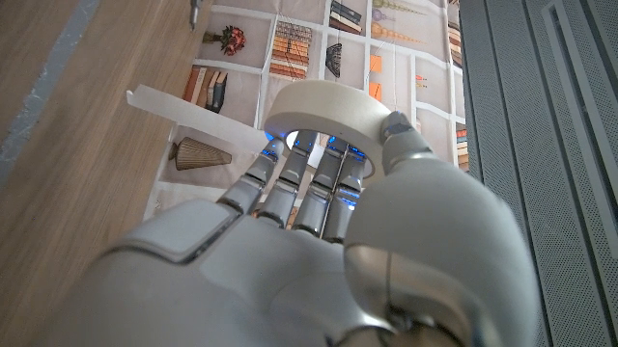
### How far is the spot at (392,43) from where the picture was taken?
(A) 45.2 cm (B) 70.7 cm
(B) 70.7 cm

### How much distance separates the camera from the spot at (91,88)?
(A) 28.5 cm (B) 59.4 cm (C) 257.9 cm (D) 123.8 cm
(A) 28.5 cm

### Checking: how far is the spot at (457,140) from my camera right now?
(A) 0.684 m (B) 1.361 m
(A) 0.684 m

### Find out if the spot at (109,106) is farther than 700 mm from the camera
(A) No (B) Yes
(A) No

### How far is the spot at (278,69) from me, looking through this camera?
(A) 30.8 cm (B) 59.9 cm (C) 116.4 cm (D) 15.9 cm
(B) 59.9 cm

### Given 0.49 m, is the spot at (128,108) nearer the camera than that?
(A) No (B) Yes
(B) Yes

